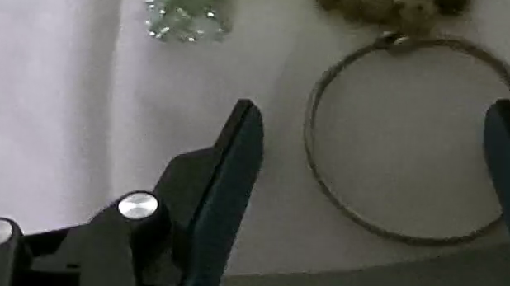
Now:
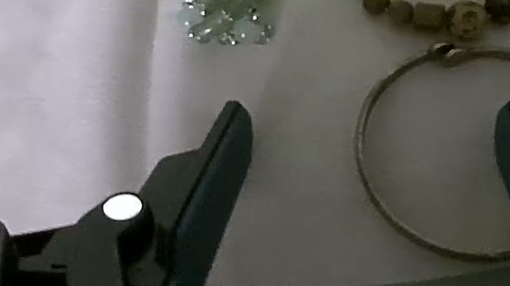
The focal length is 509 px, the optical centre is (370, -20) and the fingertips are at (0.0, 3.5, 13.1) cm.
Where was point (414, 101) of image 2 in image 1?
[363, 90]
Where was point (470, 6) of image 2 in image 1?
out of view
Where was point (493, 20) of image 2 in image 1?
[441, 11]
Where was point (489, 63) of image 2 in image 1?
[437, 51]
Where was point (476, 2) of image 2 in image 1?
out of view
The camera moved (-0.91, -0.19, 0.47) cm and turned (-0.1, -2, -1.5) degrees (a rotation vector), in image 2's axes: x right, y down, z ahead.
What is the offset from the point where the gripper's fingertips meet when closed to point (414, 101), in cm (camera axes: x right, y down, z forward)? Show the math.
Match in image 1: (363, 90)
Lens distortion: small
With the camera's turn undone = (363, 90) rotated by (0.1, 2, 1.5) degrees = (378, 89)
Parallax in x = 378 - 414 = -36 px
Pixels from centre = 378 - 370 = 8 px
Depth = (focal length * move right - pixels from centre * move ahead) / parallax = (509 * (-0.91) - 8 * 0.47) / (-36) = (-463.19 - 3.76) / (-36) = -466.95 / (-36) = 13.0 cm
Right of the camera = (x - centre x) * depth / focal length = (414 - 370) * 13.0 / 509 = 1.1 cm
Down from the camera = (y - centre y) * depth / focal length = (101 - (-20)) * 13.0 / 509 = 3.1 cm
From the fingertips = (right, down, depth) - fingertips = (1.1, 3.1, 13.0) - (0.0, 3.5, 13.1) = (1.1, -0.4, -0.1) cm
If I closed now, would that point be between the fingertips? yes
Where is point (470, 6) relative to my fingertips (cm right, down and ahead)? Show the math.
Match in image 1: out of view, so can't triangulate
Depth: about 14.1 cm
Right of the camera = (x - centre x) * depth / focal length = (470 - 370) * 14.1 / 509 = 2.8 cm
Down from the camera = (y - centre y) * depth / focal length = (6 - (-20)) * 14.1 / 509 = 0.7 cm
From the fingertips = (right, down, depth) - fingertips = (2.8, 0.7, 14.1) - (0.0, 3.5, 13.1) = (2.8, -2.8, 1.0) cm
If I closed now, would that point be between the fingertips? no
